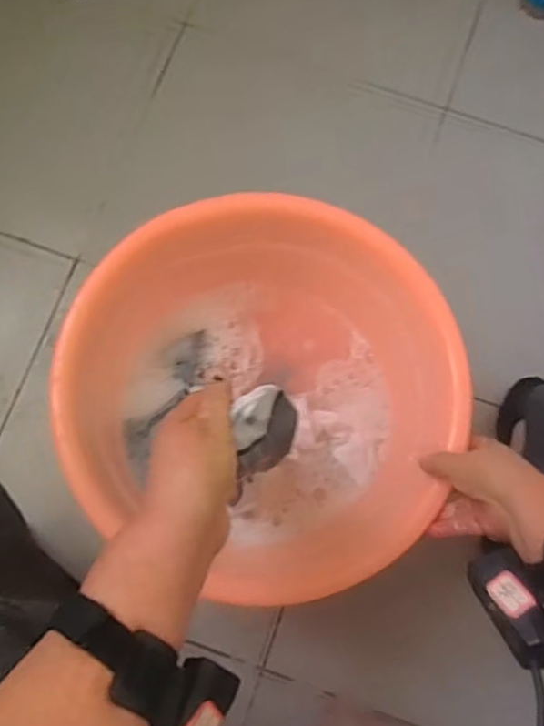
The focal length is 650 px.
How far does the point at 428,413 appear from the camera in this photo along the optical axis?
625 millimetres

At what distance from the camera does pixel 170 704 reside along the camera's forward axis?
319 millimetres

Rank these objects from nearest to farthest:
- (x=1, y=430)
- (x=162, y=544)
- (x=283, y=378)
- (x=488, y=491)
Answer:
(x=162, y=544), (x=488, y=491), (x=283, y=378), (x=1, y=430)

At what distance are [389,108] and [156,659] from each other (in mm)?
876

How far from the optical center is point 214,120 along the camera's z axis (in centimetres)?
96.6

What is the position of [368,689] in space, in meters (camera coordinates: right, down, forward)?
(0.113, 0.382, 0.745)

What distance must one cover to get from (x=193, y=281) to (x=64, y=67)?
445mm

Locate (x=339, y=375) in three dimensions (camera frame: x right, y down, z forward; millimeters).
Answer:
(72, 14, 703)

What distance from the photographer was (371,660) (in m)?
0.752

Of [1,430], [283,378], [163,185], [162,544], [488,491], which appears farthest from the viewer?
[163,185]

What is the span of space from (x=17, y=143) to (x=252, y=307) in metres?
0.443

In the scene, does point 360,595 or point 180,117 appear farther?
point 180,117

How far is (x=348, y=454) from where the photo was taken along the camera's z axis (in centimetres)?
67.8

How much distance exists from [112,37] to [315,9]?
0.309m

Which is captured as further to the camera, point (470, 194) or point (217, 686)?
point (470, 194)

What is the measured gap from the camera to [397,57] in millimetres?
1000

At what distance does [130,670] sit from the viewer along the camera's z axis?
0.301 meters

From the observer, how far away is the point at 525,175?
3.035 ft

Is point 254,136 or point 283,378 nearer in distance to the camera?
point 283,378

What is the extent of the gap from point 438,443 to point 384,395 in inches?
4.25

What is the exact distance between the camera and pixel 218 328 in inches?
27.89

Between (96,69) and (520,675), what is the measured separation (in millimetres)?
926

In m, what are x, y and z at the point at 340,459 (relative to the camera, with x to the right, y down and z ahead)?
(0.071, 0.101, 0.677)
